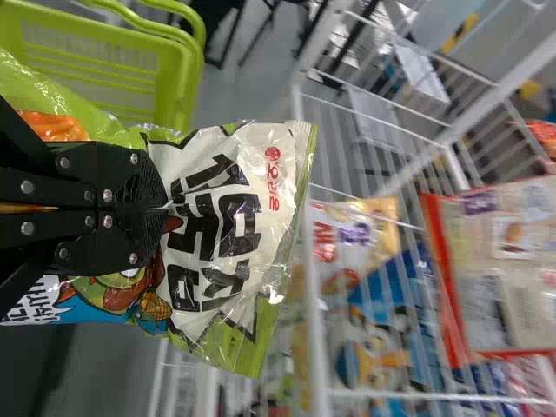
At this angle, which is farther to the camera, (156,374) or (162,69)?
(156,374)

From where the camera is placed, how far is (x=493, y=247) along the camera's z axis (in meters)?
0.304

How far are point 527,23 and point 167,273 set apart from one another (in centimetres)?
209.7

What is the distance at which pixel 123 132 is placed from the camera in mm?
198

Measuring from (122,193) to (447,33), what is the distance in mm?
2445

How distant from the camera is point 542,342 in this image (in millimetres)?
258

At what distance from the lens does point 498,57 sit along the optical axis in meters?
1.712

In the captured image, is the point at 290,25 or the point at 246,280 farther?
the point at 290,25

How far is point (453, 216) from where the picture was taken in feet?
1.110

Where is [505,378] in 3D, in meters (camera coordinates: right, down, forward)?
(0.212, 0.164, 0.323)

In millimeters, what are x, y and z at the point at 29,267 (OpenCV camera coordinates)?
(-79, 19, 107)

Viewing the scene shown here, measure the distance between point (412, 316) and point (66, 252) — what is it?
1.231ft

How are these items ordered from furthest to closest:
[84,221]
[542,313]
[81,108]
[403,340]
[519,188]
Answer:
1. [403,340]
2. [519,188]
3. [542,313]
4. [81,108]
5. [84,221]

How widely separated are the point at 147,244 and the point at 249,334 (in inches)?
3.16

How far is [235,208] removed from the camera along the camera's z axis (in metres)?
0.186

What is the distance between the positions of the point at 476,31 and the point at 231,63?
138.5 centimetres

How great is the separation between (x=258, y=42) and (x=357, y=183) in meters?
1.196

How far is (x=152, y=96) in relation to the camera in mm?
540

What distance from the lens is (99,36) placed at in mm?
449

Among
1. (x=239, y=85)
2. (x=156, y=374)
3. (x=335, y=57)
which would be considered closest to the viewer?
(x=156, y=374)

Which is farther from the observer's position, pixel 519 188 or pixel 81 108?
pixel 519 188

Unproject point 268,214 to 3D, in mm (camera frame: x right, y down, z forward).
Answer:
(-7, 4, 194)

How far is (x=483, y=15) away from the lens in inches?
73.67
